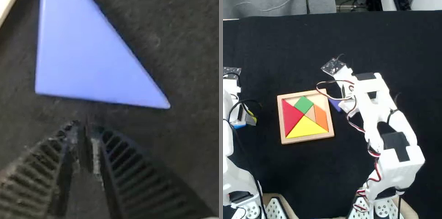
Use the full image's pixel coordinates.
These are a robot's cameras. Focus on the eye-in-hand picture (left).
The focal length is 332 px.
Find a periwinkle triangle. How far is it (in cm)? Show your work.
Location: (81, 55)
Opposite edges: (35, 81), (111, 24)
Size in pixels = √((111 − 35)² + (81 − 24)²) = 95 px
True size ≈ 3.6 cm
Depth = focal length × true size ÷ size in pixels = 332 × 3.6 ÷ 95 = 12.6 cm
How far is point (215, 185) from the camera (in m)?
0.153
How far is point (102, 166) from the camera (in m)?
0.114
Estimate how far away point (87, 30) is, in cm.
12.1
